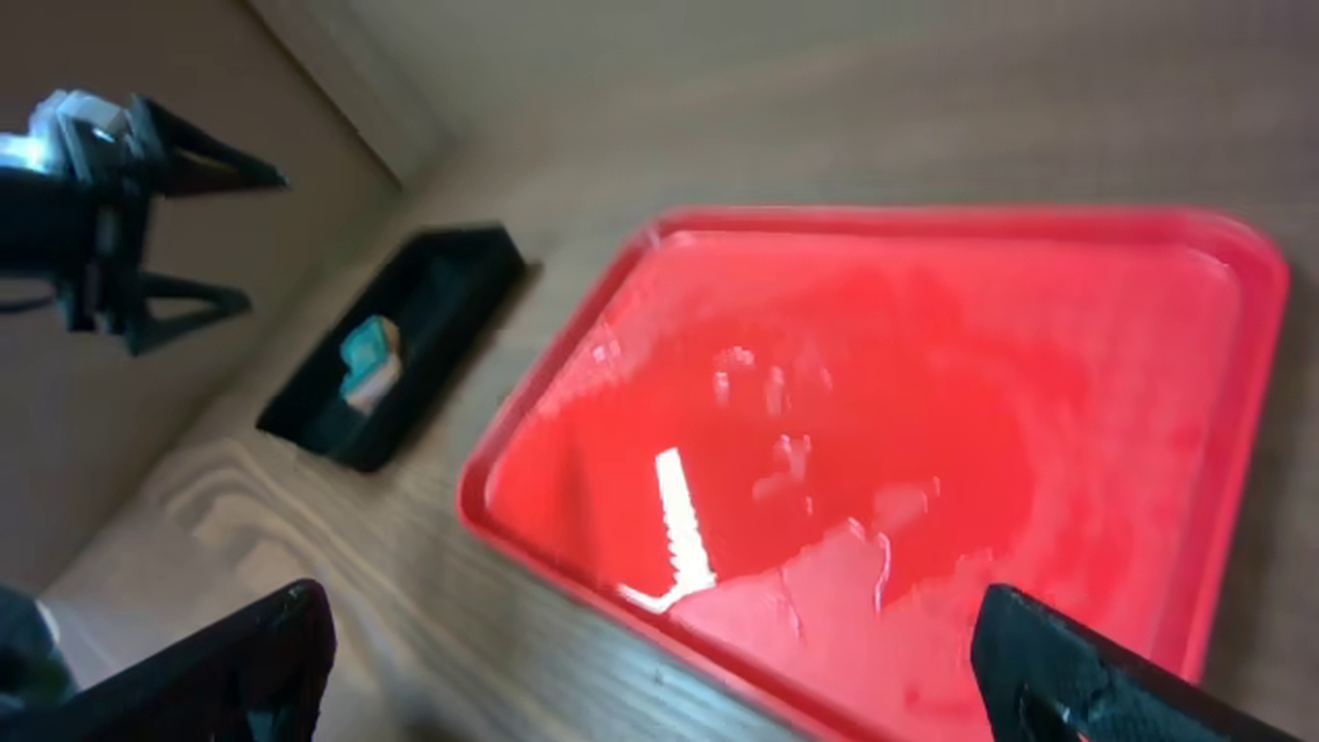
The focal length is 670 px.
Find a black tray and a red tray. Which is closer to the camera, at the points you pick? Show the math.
Black tray: pixel (433, 289), depth ≈ 71.6 cm
Red tray: pixel (862, 411), depth ≈ 36.1 cm
Depths: 36.1 < 71.6
Answer: red tray
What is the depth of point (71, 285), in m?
0.352
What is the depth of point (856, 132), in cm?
52.8
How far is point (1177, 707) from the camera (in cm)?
6.1
